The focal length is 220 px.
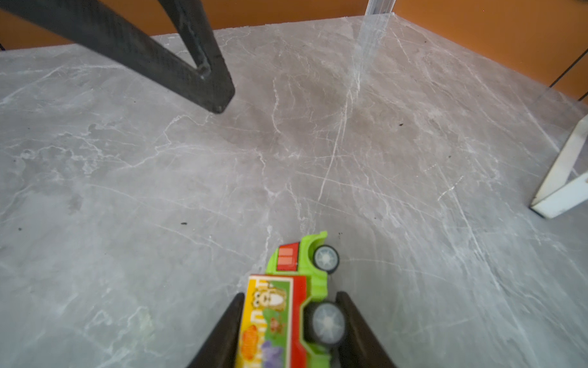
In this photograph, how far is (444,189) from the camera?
0.534 feet

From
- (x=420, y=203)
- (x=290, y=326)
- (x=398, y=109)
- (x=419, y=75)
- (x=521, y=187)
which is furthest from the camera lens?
(x=419, y=75)

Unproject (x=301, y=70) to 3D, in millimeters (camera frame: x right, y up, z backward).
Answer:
(9, 121, -244)

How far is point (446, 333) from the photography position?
0.106 meters

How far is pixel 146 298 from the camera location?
98 mm

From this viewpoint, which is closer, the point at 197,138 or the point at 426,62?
the point at 197,138

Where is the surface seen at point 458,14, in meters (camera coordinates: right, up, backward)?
(0.302, 0.293, -0.396)

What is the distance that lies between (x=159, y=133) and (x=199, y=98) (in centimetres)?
10.5

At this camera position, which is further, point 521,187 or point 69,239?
point 521,187

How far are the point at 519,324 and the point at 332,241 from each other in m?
0.100

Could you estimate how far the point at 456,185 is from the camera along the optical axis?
167mm

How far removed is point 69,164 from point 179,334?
0.124 m

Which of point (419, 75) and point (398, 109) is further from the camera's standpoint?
point (419, 75)

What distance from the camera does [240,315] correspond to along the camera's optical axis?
0.081 m

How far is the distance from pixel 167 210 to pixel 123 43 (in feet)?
0.288

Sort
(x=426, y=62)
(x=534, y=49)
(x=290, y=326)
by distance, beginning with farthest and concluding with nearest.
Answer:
(x=534, y=49) → (x=426, y=62) → (x=290, y=326)

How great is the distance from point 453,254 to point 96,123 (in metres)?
0.255

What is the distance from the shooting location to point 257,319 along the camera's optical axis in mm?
77

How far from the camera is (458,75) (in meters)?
0.294

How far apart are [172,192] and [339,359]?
0.390ft

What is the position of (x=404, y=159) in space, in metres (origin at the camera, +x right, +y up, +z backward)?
(0.090, 0.019, -0.177)

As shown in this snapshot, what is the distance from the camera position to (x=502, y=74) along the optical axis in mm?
317

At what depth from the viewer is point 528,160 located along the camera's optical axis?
0.198 metres
